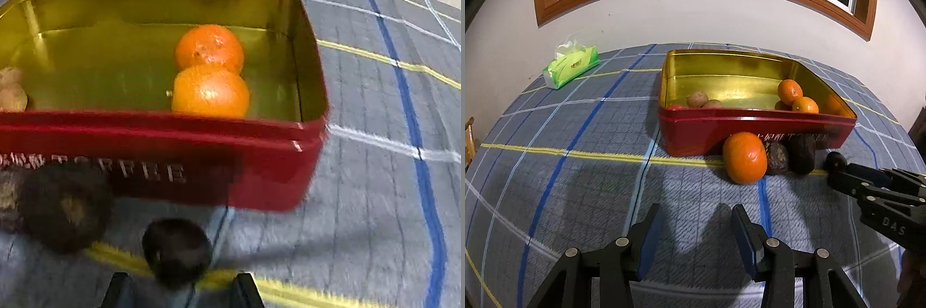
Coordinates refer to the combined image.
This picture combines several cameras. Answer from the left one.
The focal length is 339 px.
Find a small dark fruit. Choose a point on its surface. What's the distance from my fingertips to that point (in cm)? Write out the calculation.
Where the fingertips would meet: at (183, 289), depth ≈ 12.9 cm
Small dark fruit: at (177, 250), depth ≈ 11.9 cm
Forward = object depth - fingertip depth = 11.9 - 12.9 = -1.0 cm
Right of the fingertips ≈ -0.2 cm
Down from the fingertips ≈ -1.7 cm
Straight-line distance = √(forward² + right² + down²) = √((-1.0)² + (-0.2)² + (-1.7)²) = 2.0 cm
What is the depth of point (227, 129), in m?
0.117
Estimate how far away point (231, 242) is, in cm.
14.2
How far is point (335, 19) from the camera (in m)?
0.272
